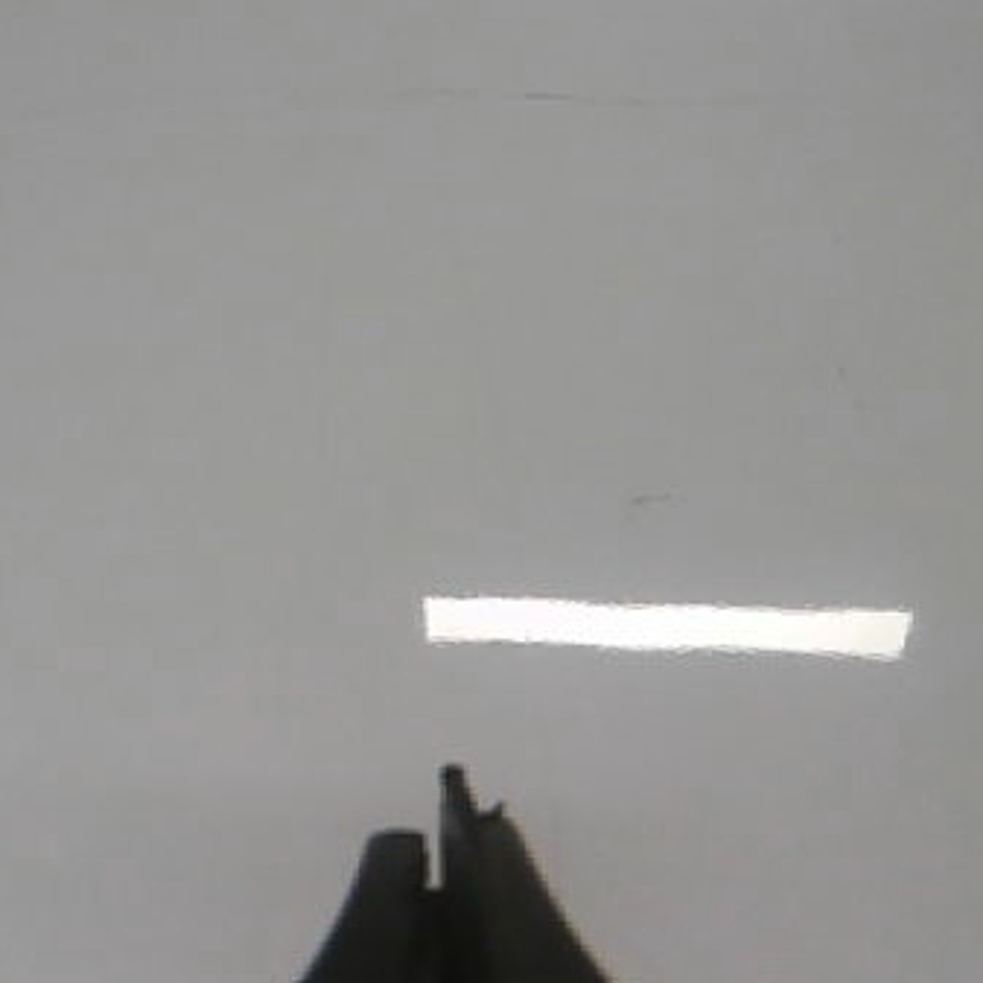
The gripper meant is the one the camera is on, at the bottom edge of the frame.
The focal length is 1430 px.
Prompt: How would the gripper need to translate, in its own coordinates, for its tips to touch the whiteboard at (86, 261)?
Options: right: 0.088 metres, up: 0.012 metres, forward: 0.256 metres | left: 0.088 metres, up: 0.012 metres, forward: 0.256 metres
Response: left: 0.088 metres, up: 0.012 metres, forward: 0.256 metres

